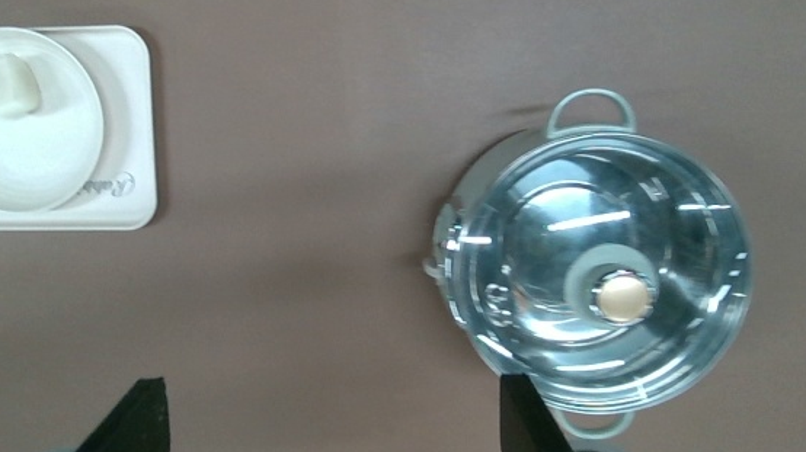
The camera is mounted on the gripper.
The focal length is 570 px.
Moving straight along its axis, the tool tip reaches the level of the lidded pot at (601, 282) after 9.9 in.
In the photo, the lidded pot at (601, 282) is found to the right of the gripper.
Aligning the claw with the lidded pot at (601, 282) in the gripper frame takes 7.3 in right and 1.8 in down.
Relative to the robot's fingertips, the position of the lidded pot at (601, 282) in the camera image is higher.
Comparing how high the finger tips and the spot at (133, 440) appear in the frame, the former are higher.
